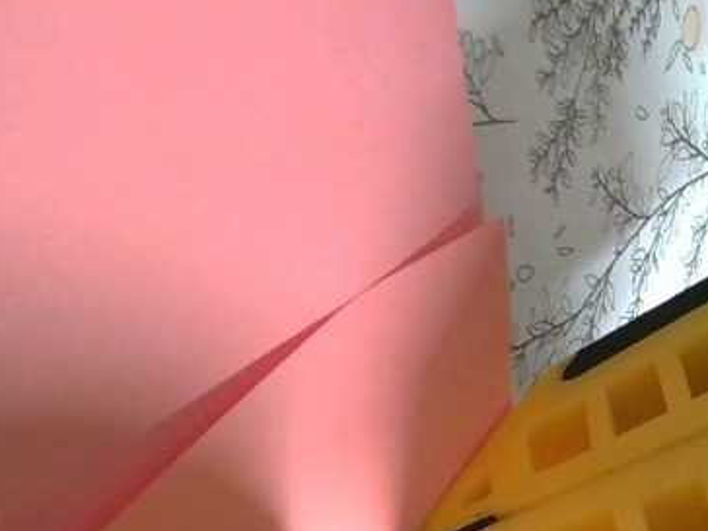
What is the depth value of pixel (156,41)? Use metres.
0.072

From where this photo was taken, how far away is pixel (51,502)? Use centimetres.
6.7

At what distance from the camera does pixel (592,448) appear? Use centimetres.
10.3

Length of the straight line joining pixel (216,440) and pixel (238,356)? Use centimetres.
0.9

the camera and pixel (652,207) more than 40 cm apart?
Nope

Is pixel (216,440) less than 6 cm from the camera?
Nope

